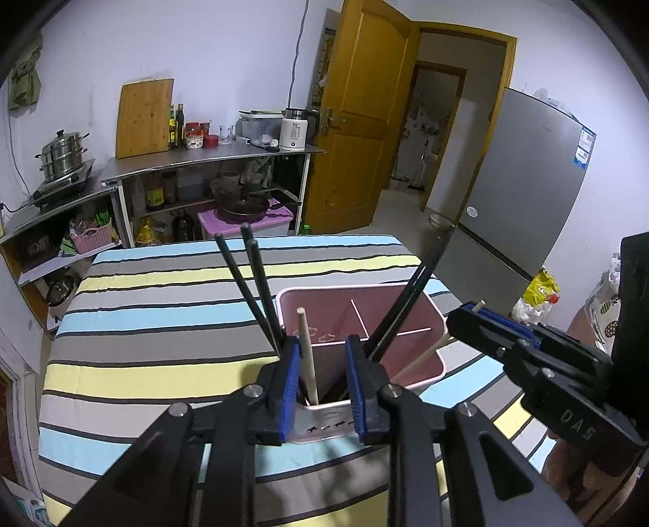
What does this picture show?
It shows a robotic or hand-held gripper over a table in a home kitchen, close to a pink container with sticks standing in it.
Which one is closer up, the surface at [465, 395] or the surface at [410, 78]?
The surface at [465, 395].
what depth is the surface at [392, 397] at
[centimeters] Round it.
8 cm.
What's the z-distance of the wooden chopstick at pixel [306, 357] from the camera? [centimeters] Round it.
13 cm.
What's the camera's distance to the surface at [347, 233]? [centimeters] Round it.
207 cm.
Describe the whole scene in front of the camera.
Black gripper jaws reach over a table with a striped cloth, where a pink divided container holds black and light-coloured sticks. Behind the table is a kitchen with metal shelves carrying a pot, a cutting board, bottles and a kettle. An open wooden door leads to another room, and a grey fridge stands to its right.
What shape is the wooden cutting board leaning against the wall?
It is roughly rectangular.
